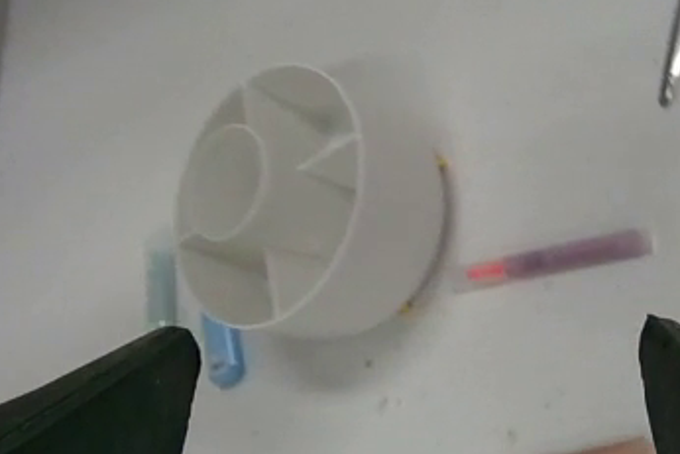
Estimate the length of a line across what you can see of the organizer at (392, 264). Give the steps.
Real span ≈ 14.6 cm
Edges: (313, 69), (313, 339)
Apparent span = 339 − 69 = 270 px
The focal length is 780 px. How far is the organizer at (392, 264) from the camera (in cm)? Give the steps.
Depth = focal length × real span / apparent span = 780 × 14.6 / 270 = 42.2 cm
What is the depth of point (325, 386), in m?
0.491
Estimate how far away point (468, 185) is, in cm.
45.8
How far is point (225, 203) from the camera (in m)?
0.424
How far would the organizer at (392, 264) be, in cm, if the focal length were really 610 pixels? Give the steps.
Depth = focal length × real span / apparent span = 610 × 14.6 / 270 = 33.0 cm
